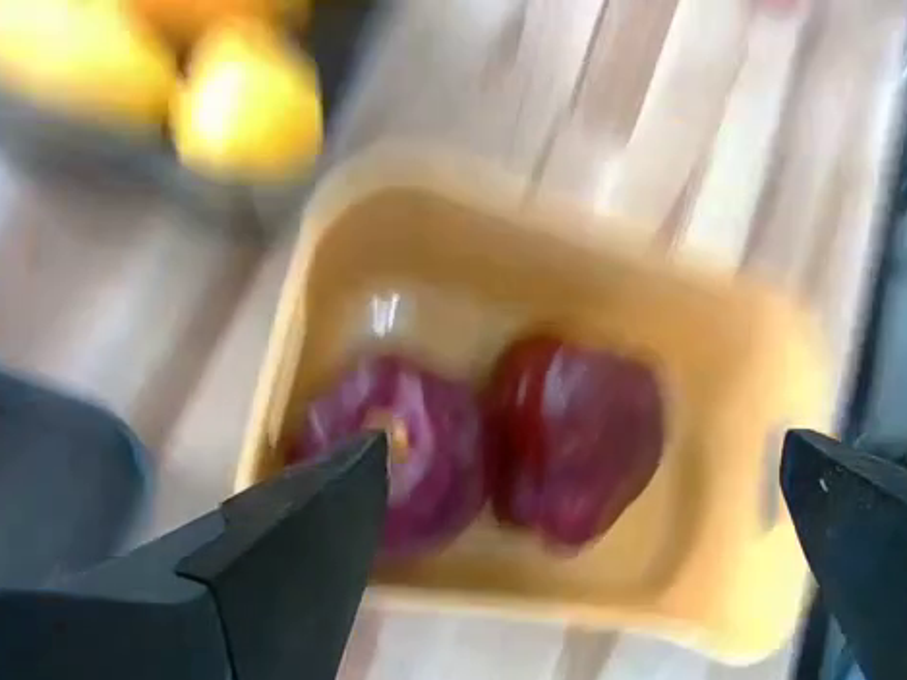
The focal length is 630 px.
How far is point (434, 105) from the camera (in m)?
0.30
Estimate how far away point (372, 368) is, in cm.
20.1
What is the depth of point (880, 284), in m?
0.40
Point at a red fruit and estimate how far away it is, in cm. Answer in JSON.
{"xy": [573, 396], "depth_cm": 23.0}
